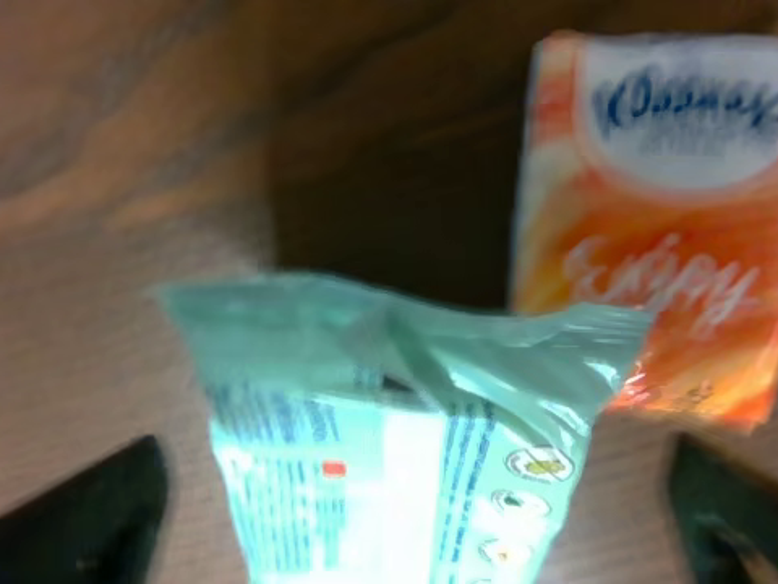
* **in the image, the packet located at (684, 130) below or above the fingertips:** above
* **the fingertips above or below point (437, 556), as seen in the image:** above
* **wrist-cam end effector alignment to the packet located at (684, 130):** right 45 millimetres and up 59 millimetres
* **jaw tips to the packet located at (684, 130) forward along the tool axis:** 16 millimetres
